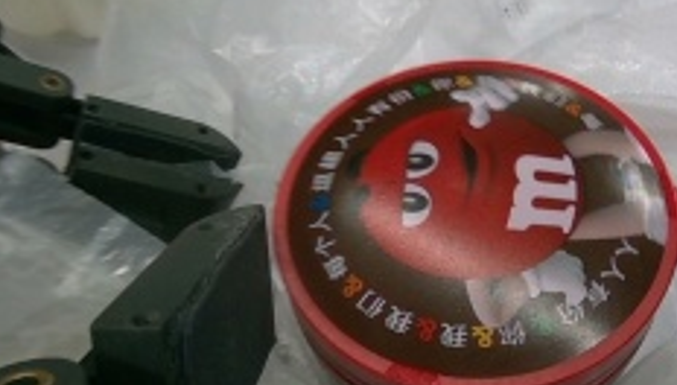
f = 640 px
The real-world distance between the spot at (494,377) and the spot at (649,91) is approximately fifteen centimetres.
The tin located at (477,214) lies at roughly ten centimetres from the camera.
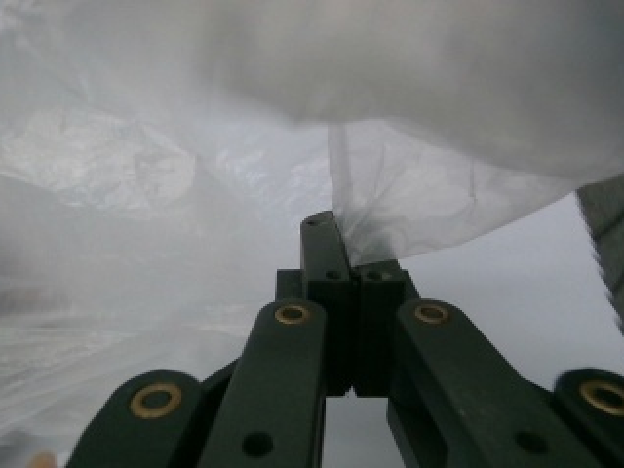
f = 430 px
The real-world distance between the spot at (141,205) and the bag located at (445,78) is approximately fifteen centimetres.
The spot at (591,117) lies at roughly seventeen centimetres from the camera.
